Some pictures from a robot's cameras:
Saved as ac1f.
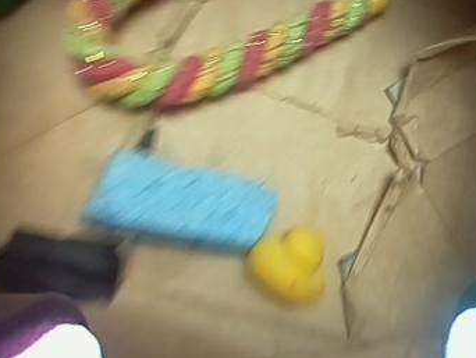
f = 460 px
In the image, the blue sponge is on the left.
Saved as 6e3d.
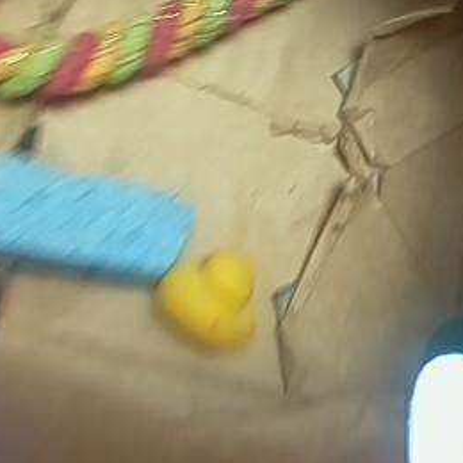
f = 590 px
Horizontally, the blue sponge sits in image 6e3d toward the left.
